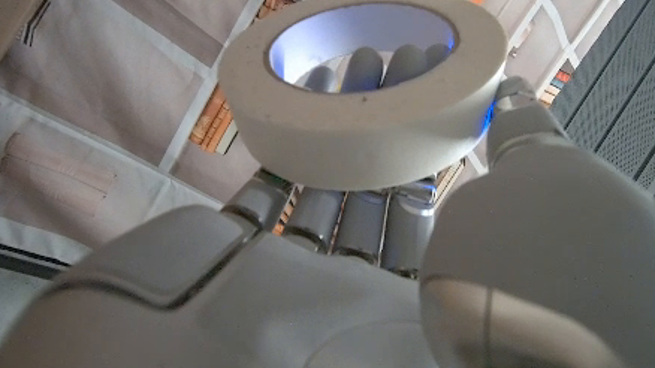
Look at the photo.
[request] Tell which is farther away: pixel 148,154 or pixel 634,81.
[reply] pixel 634,81
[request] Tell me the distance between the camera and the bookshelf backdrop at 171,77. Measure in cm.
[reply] 56.4 cm
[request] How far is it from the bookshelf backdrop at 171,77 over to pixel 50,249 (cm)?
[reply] 32.8 cm
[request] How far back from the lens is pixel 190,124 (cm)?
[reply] 59.3 cm
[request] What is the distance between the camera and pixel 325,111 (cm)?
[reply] 9.8 cm
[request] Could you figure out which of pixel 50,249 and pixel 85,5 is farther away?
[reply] pixel 50,249
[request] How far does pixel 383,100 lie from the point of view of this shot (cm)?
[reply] 9.5 cm
